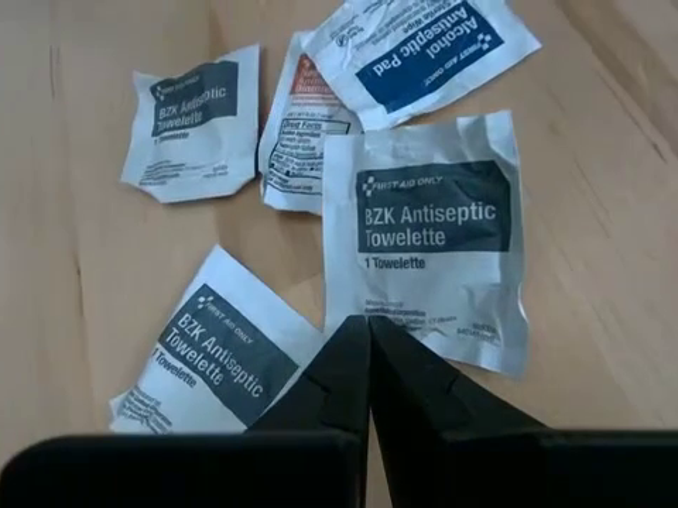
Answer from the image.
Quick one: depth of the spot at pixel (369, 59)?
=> About 136 mm
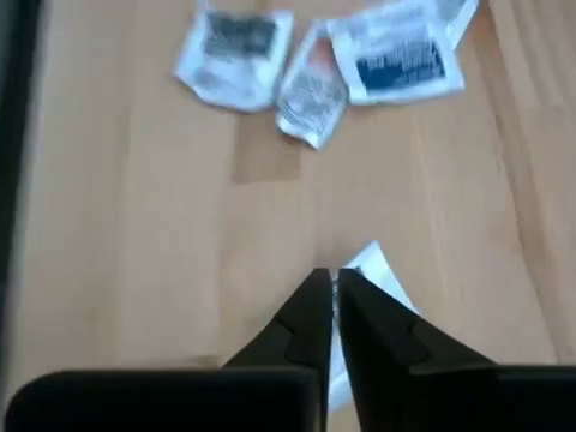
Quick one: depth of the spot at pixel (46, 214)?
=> About 187 mm
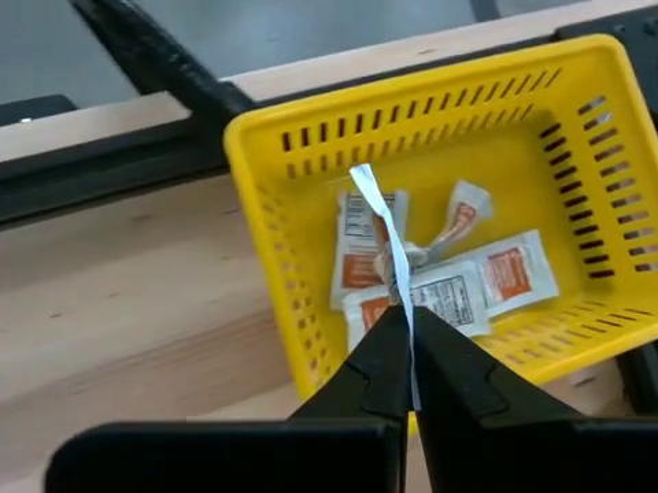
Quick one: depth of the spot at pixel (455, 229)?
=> About 200 mm
